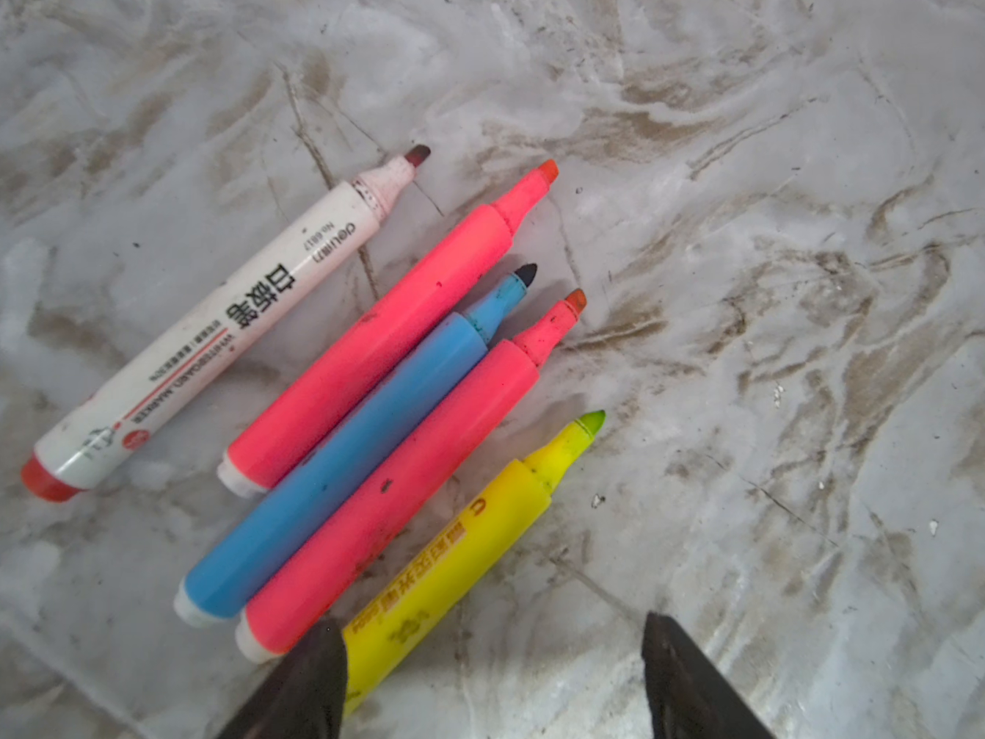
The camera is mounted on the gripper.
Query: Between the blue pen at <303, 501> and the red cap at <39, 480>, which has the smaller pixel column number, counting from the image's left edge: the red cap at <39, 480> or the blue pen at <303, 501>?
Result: The red cap
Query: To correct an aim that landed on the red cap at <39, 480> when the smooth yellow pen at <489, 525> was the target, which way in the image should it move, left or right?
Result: Right
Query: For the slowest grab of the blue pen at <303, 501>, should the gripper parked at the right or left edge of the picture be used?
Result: Right
